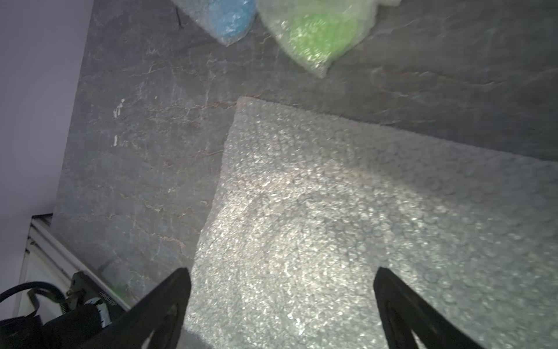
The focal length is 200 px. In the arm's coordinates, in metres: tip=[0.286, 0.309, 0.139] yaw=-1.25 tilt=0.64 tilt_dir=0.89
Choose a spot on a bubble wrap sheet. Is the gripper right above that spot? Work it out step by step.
Bubble wrap sheet: pixel (332, 226)
Spot straight below the gripper: (324, 227)
Error right in the picture ≈ 0.008 m
Error up in the picture ≈ 0.002 m
Picture right, in the arm's axes = (cos(yaw), sin(yaw)) = (cos(-1.25), sin(-1.25)) = (0.315, -0.949)
Picture up, in the arm's axes = (-sin(yaw), cos(yaw)) = (0.949, 0.315)
Move = error right × picture right + error up × picture up = 0.008 × (0.315, -0.949) + 0.002 × (0.949, 0.315) = (0.004, -0.007) m
Goal = tip + move = (0.286, 0.309) + (0.004, -0.007) = (0.290, 0.302) m
Distance to move = √(0.004² + (-0.007)²) = 0.008 m
Lined up (within 0.02 m)? 0.008 < 0.02, so yes
